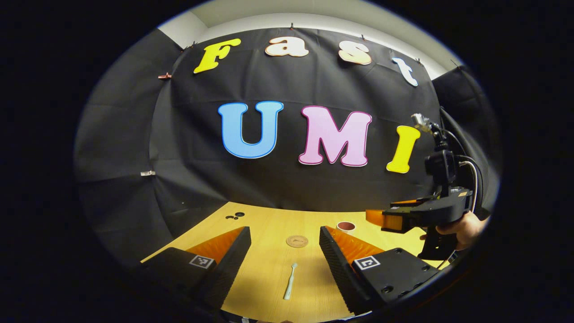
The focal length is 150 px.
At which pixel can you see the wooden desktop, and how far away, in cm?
[264,224], 62.7 cm

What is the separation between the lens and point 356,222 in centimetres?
66.2

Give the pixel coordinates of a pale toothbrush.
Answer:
(290, 282)

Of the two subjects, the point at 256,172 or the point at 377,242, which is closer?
the point at 377,242

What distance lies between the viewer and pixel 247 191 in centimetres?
79.9

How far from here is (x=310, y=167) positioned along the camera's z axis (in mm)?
708

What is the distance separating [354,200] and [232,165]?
0.72 m

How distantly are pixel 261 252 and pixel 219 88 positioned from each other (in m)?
0.91

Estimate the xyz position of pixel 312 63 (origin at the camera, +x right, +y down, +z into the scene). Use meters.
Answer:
(0.136, -0.622, 0.590)

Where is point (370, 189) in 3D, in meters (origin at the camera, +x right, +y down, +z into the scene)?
(0.470, 0.158, 0.703)

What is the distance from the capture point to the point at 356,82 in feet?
1.96

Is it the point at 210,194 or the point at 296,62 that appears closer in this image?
the point at 296,62

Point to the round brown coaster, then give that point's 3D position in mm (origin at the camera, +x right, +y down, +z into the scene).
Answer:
(297, 241), at (40, 353, 503)

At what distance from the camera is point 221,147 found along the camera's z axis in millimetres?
694

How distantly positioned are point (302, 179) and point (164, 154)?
79.6 centimetres

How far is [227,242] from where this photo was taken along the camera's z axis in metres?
0.10

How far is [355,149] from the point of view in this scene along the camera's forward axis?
663 millimetres

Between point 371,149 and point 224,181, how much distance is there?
2.734 feet

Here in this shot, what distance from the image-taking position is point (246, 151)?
2.249 feet

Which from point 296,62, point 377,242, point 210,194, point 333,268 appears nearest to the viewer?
point 333,268
